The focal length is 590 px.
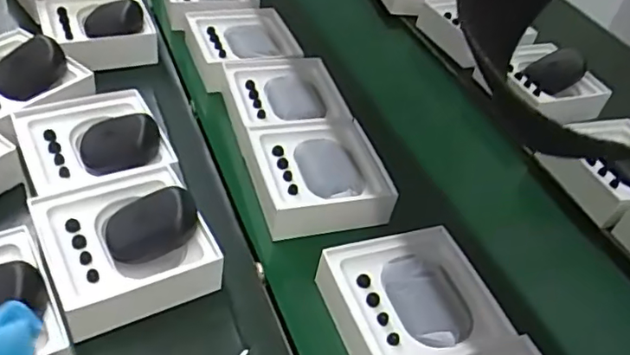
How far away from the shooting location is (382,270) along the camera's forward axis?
56.2cm

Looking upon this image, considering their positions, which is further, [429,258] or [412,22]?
[412,22]

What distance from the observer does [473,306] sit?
538 millimetres

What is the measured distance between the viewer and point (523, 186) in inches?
30.95

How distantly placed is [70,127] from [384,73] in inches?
21.96

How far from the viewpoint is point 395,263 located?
56.8 centimetres

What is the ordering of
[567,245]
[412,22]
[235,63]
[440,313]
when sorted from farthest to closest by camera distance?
1. [412,22]
2. [235,63]
3. [567,245]
4. [440,313]

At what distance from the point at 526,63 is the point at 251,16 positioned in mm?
412

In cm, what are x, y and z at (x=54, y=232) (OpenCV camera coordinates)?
(-23.6, 5.0, 53.1)

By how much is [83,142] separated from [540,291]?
0.532 m

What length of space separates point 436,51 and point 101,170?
0.577 metres

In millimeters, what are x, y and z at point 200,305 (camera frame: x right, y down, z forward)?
(-105, 117, 537)

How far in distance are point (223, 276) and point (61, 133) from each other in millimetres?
251

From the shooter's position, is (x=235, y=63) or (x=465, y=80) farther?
(x=465, y=80)

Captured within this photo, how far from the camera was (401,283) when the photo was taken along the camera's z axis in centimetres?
54.8

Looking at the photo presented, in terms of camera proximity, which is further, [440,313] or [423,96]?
[423,96]

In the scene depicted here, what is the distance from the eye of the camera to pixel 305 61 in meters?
0.798

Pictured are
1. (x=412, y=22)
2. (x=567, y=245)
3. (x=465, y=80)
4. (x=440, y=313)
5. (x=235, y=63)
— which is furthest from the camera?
(x=412, y=22)

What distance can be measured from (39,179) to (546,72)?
675 mm

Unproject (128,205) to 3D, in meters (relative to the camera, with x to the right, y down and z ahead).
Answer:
(-0.176, 0.027, 0.554)

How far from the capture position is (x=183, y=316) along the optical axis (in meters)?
0.529

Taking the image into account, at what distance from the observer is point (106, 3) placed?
0.806 m

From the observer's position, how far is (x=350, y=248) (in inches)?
22.13
